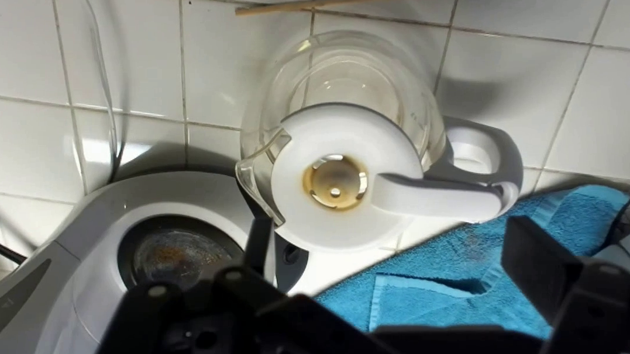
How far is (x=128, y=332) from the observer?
0.305ft

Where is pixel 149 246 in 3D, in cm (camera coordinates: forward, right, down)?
(41.3, -16.0, 6.7)

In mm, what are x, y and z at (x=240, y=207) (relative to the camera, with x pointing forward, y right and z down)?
(392, -69, 28)

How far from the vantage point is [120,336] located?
0.301 feet

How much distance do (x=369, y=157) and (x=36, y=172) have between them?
38.6 cm

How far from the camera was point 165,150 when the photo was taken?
1.397 feet

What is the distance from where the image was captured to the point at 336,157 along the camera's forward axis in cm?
25.8

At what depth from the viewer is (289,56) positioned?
36.5cm

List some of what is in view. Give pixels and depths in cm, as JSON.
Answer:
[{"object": "handle", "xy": [508, 155], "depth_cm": 30.5}, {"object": "spout", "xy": [260, 185], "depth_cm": 27.9}, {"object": "thin tan stick", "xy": [347, 0], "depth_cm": 34.2}, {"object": "blue towel", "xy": [448, 259], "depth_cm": 44.6}]

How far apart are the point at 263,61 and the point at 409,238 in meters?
0.231

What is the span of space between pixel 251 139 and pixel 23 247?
0.373 meters

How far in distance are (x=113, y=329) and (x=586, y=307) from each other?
0.104 m

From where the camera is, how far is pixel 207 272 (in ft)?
1.377

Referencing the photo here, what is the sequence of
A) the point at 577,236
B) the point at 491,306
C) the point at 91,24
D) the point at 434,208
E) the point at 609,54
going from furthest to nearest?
the point at 491,306 > the point at 577,236 > the point at 91,24 > the point at 609,54 > the point at 434,208

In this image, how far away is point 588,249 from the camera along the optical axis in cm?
42.3

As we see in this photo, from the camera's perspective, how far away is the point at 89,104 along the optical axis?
1.353ft

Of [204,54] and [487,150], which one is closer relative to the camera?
[487,150]

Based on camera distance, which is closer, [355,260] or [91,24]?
[91,24]
